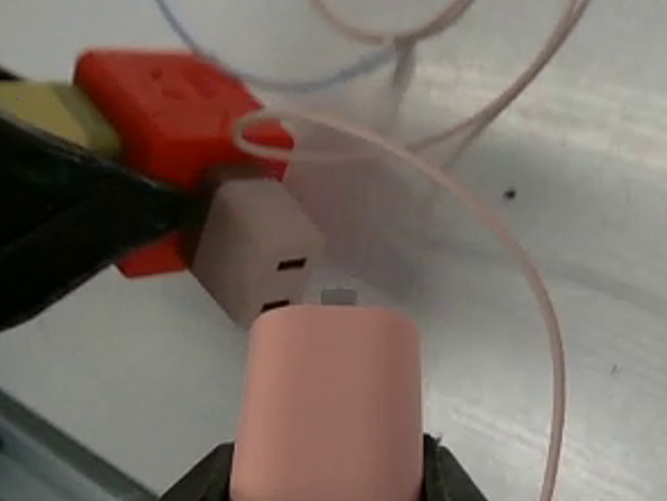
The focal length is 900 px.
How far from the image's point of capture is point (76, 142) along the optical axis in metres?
0.29

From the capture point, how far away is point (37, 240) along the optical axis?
273 mm

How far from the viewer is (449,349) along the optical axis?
0.34 m

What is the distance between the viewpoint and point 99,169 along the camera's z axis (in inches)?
11.00

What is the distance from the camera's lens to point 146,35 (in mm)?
450

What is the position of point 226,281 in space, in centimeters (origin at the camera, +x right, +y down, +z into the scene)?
(-3.6, 1.1, 30.3)

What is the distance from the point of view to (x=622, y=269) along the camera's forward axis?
0.30m

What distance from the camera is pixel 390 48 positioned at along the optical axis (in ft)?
1.20

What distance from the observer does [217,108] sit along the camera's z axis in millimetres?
324

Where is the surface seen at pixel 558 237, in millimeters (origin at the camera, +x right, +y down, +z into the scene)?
(79, -4, 315)

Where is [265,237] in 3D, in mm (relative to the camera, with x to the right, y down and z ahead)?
(-22, -4, 289)

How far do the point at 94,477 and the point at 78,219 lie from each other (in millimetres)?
207

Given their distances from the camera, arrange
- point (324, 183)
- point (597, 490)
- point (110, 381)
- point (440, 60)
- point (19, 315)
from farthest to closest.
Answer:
point (110, 381) → point (324, 183) → point (440, 60) → point (597, 490) → point (19, 315)

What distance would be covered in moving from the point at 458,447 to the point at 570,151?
115 millimetres

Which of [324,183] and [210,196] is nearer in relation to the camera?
[210,196]

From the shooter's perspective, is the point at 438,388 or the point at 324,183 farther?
the point at 324,183

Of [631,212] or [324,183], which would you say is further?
[324,183]

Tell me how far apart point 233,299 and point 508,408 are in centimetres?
10.7

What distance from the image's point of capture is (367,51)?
37.1cm

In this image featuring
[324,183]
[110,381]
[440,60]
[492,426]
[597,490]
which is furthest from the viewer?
[110,381]

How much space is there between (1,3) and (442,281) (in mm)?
328

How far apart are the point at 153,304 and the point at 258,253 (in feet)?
0.51

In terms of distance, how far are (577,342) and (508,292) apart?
32 mm
